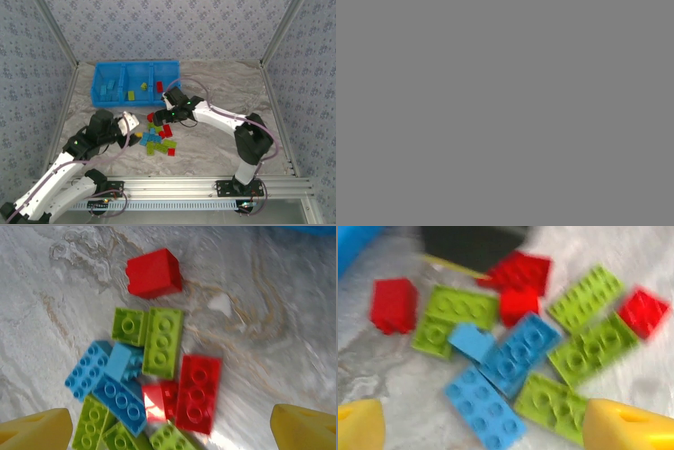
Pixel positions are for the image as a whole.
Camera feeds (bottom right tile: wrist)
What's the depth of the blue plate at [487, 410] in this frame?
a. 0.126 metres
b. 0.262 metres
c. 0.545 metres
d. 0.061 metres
b
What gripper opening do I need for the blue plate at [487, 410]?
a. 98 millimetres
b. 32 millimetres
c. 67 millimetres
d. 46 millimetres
b
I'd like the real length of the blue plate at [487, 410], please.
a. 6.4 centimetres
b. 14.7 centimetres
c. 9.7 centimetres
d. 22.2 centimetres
a
